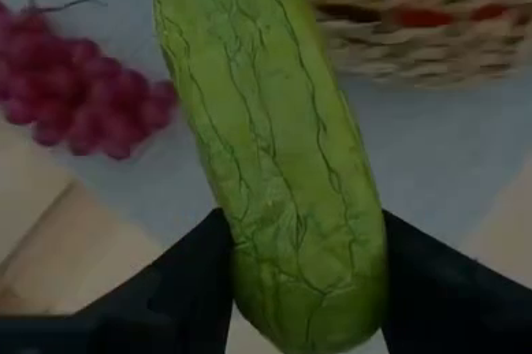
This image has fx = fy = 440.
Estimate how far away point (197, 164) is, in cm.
28.4
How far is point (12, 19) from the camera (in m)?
0.24
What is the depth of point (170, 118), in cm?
27.4
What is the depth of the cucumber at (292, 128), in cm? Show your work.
True size ≈ 3.2 cm
Edges: (202, 155), (350, 112)
Size in the image = √((350 − 202)² + (155 − 112)²) = 154 px
Depth = focal length × true size ÷ size in the image = 440 × 3.2 ÷ 154 = 9.1 cm
